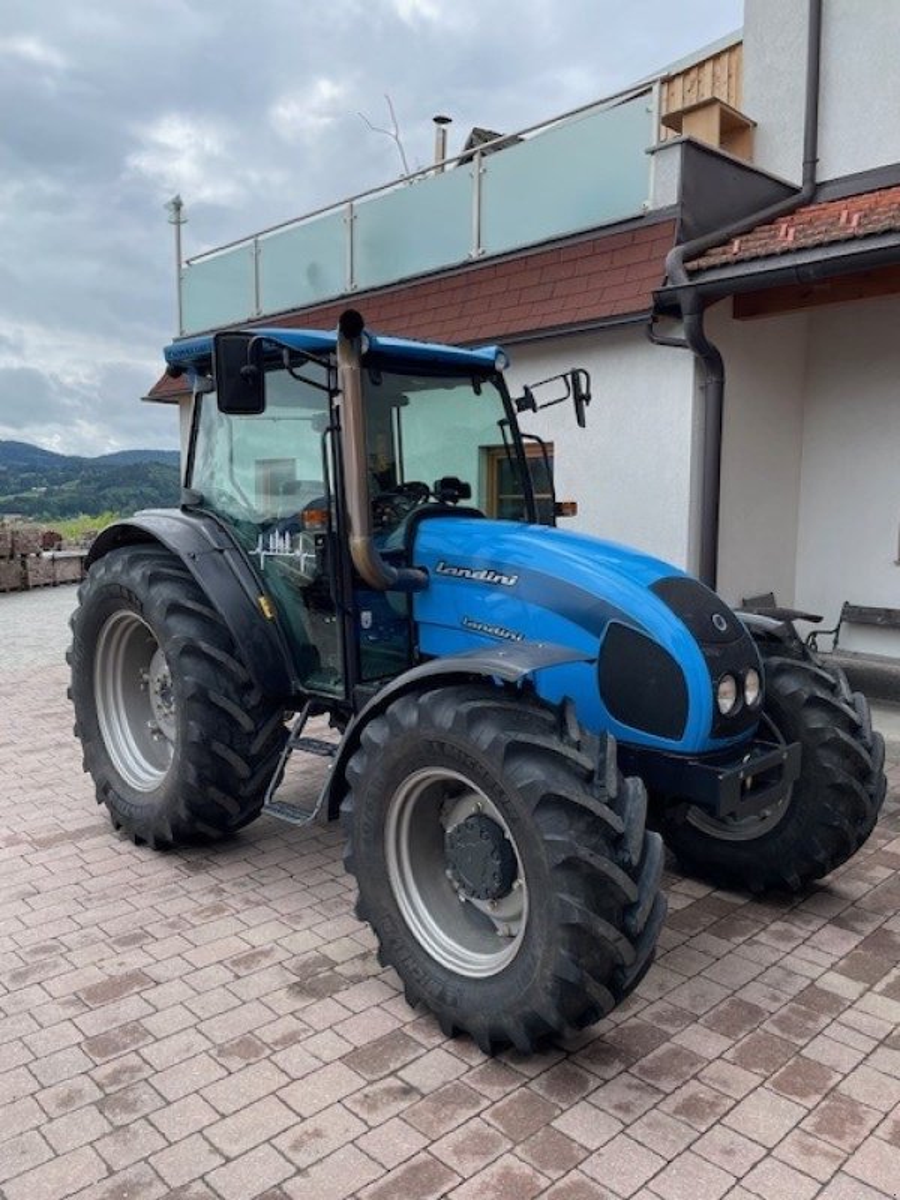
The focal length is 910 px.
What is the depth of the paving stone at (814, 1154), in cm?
228.3
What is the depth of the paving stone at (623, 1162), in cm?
224.6
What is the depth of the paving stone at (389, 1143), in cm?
233.0
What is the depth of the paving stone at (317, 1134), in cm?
236.3
